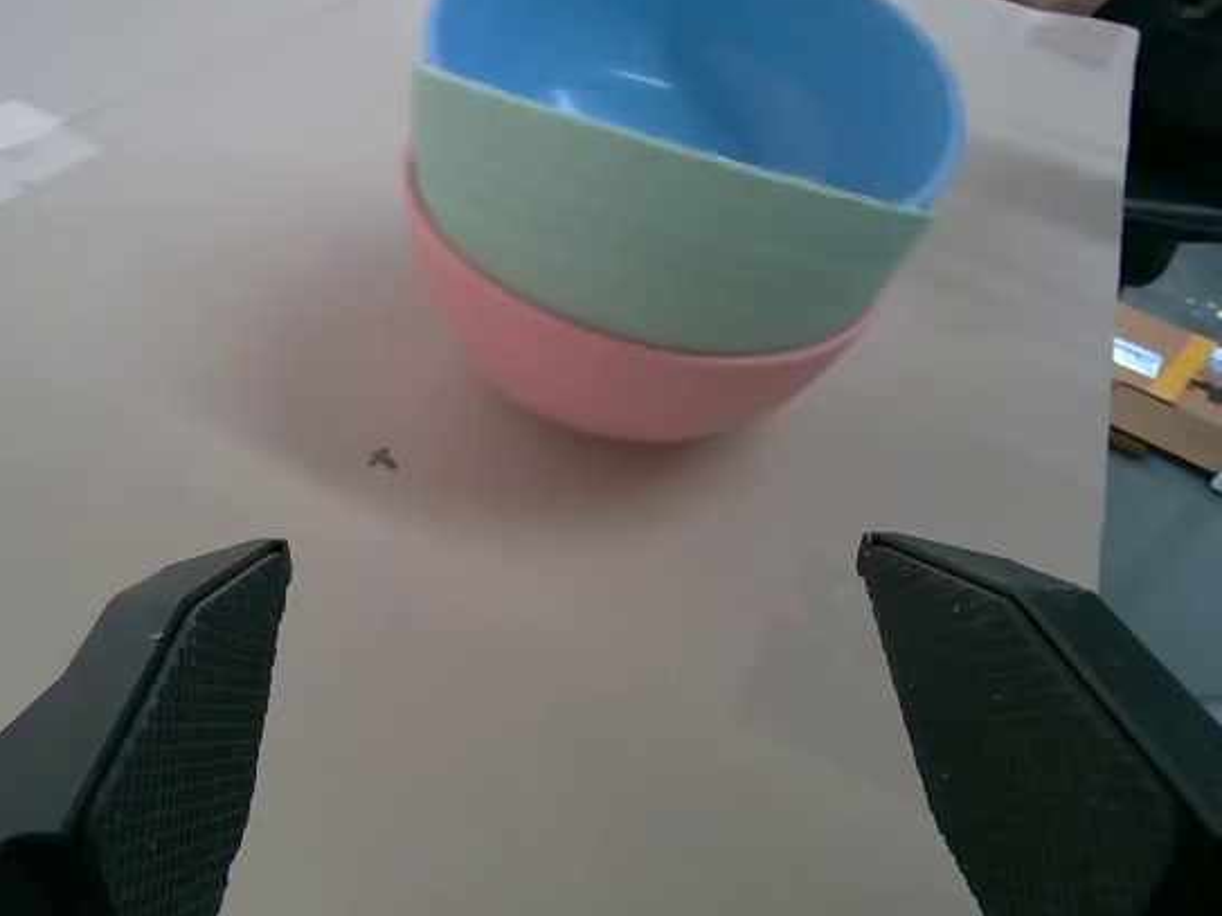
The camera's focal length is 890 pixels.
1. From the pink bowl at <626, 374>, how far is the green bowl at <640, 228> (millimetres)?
39 millimetres
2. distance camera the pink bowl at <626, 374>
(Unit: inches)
8.3 inches
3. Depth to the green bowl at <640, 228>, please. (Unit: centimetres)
18.3 centimetres
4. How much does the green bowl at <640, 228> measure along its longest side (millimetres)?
110 millimetres
